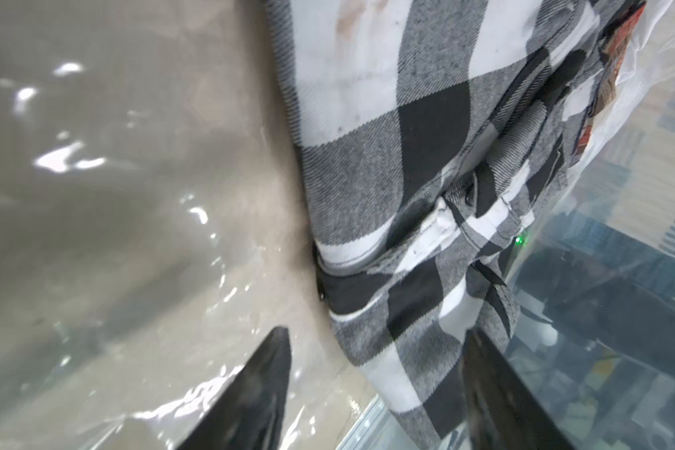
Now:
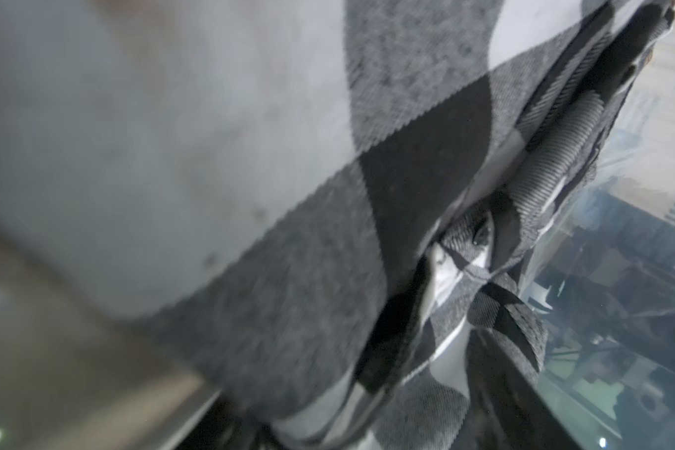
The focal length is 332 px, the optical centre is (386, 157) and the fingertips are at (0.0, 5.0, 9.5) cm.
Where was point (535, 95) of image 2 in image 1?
[501, 101]
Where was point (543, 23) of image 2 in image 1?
[501, 56]
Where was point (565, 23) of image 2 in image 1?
[516, 57]
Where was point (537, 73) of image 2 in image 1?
[501, 86]
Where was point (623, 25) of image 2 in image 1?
[560, 62]
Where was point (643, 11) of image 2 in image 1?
[573, 53]
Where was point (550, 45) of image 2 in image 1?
[508, 69]
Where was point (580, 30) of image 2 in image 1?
[527, 62]
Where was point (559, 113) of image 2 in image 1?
[519, 115]
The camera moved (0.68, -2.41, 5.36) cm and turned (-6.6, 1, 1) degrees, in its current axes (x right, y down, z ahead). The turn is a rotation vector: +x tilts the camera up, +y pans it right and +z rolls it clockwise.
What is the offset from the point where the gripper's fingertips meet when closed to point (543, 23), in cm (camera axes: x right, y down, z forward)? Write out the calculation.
In image 1: (501, 56)
Lens distortion: small
With the camera's turn undone = (501, 56) rotated by (6.6, -1, -1) degrees = (497, 11)
Shift in x = 497 - 543 = -46 px
Pixels from centre = 497 - 386 = 111 px
Depth = (focal length * move right - pixels from centre * move ahead) / shift = (332 * 0.68 - 111 * 5.36) / (-46) = (225.76 - 594.96) / (-46) = -369.2 / (-46) = 8.0 cm
Right of the camera: about 3.8 cm
Down from the camera: about -3.0 cm
Offset = (right, down, depth) - fingertips = (3.8, -3.0, 8.0) - (0.0, 5.0, 9.5) = (3.8, -8.0, -1.5) cm
Between the fingers? no
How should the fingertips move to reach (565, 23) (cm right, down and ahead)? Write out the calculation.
In image 1: (516, 57)
Lens distortion: small
With the camera's turn undone = (516, 57) rotated by (6.6, -1, -1) degrees = (513, 12)
Shift in x = 513 - 565 = -52 px
Pixels from centre = 513 - 386 = 127 px
Depth = (focal length * move right - pixels from centre * move ahead) / shift = (332 * 0.68 - 127 * 5.36) / (-52) = (225.76 - 680.72) / (-52) = -454.96 / (-52) = 8.7 cm
Right of the camera: about 4.7 cm
Down from the camera: about -3.3 cm
Offset = (right, down, depth) - fingertips = (4.7, -3.3, 8.7) - (0.0, 5.0, 9.5) = (4.7, -8.3, -0.8) cm
Between the fingers? no
